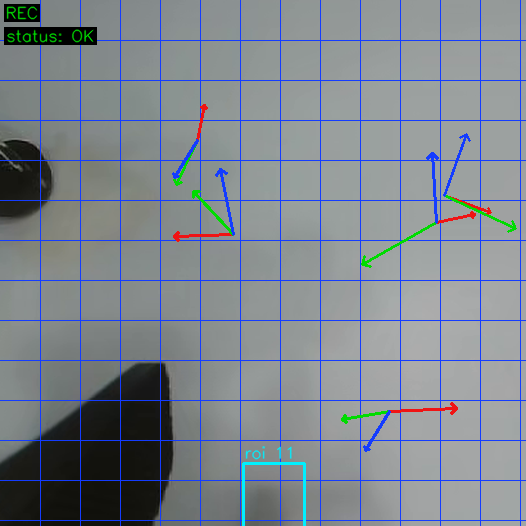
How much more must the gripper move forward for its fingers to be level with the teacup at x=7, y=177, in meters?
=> 0.295 m
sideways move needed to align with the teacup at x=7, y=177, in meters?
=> 0.166 m to the left
